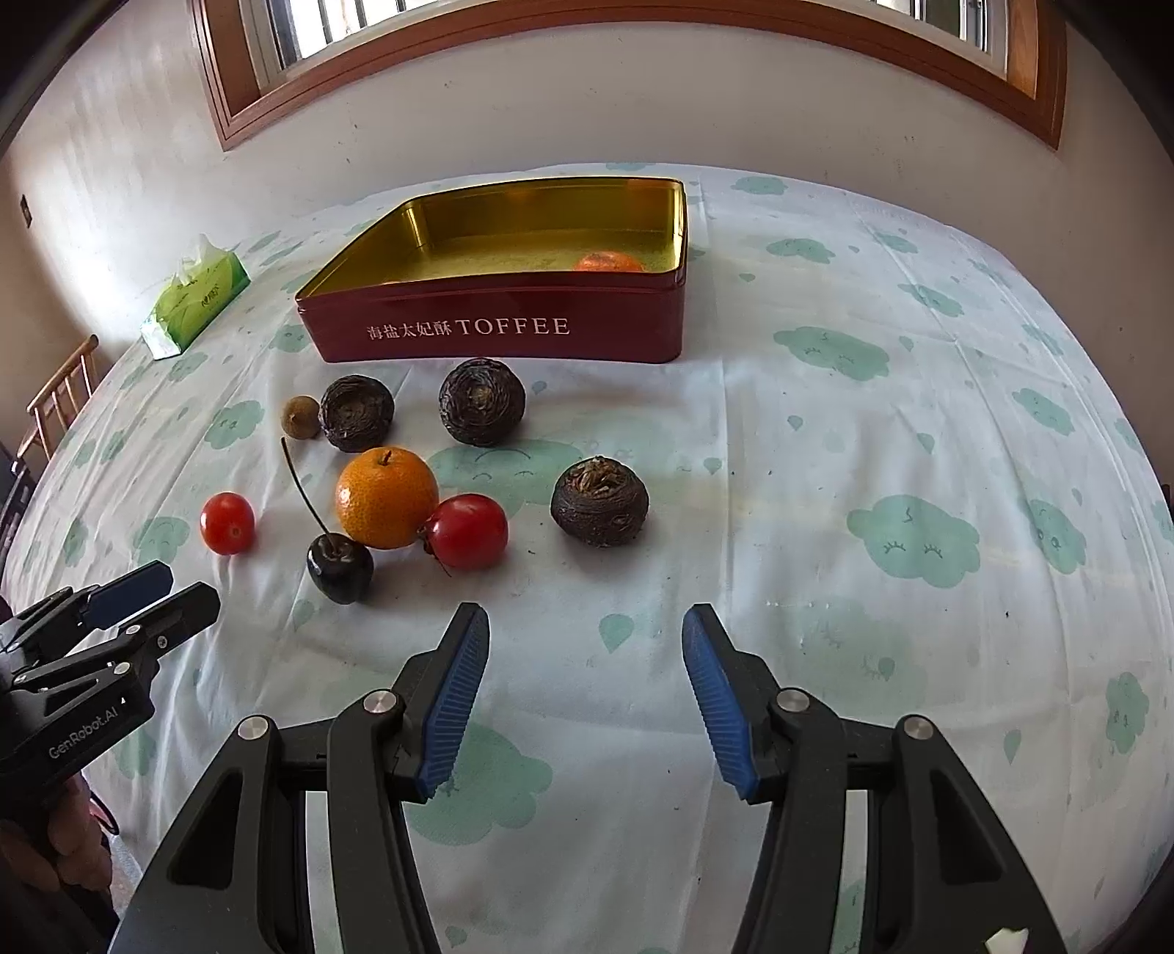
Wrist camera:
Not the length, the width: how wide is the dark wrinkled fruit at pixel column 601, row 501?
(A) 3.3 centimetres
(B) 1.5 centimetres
A
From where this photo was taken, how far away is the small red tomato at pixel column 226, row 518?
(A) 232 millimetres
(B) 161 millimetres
B
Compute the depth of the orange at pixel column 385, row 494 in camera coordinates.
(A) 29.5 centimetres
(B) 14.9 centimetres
B
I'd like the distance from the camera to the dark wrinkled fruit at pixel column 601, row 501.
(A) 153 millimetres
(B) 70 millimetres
A
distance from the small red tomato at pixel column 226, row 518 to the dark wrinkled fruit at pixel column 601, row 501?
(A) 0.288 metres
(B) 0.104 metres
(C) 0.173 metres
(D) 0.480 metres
C
